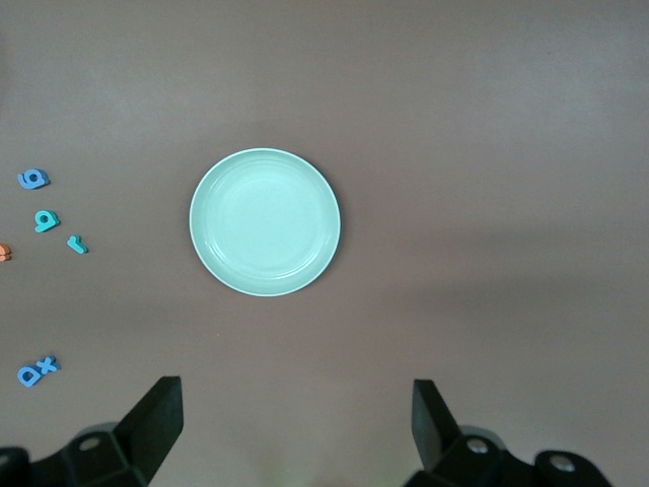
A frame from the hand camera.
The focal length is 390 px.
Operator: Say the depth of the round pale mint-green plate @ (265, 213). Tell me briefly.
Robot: About 53.3 cm.
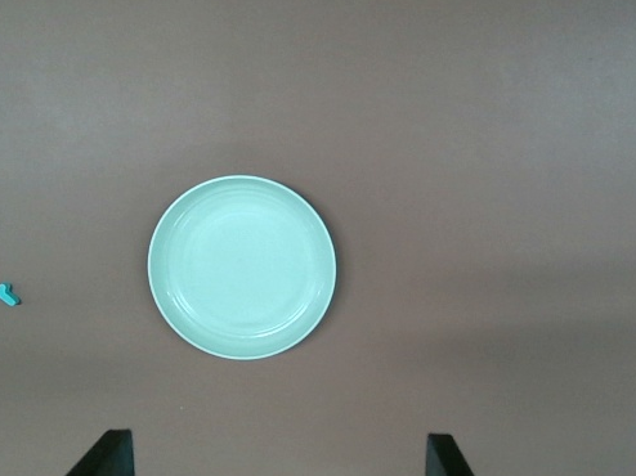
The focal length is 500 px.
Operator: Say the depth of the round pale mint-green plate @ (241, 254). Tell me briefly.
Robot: About 54.2 cm.
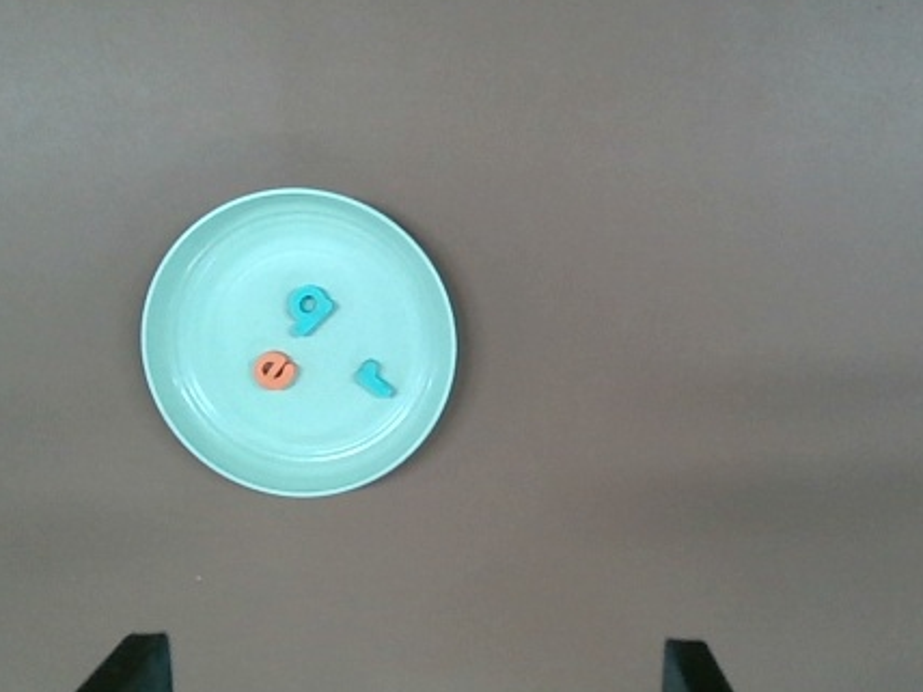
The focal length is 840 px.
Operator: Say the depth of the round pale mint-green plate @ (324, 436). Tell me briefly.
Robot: About 55.8 cm.
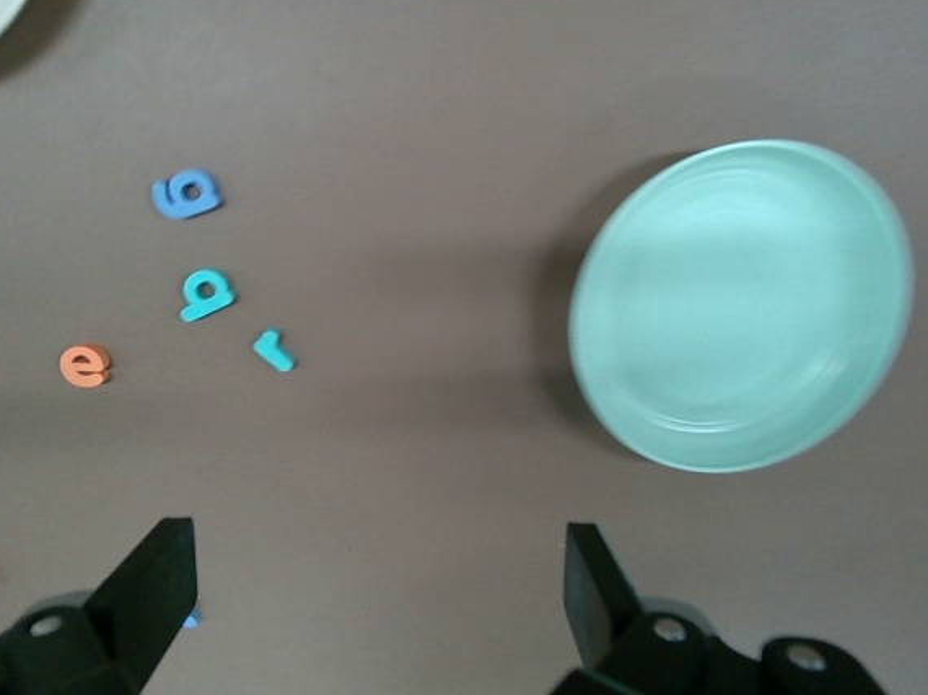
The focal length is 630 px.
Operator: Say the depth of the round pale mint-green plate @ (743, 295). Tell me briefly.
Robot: About 37.8 cm.
